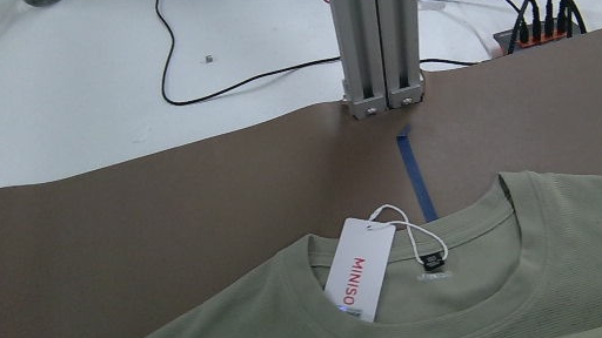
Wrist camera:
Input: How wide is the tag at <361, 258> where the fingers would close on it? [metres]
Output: About 0.040 metres.
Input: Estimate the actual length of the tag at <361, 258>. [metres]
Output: I'd guess 0.073 metres.
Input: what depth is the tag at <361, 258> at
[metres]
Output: I'd say 0.413 metres.
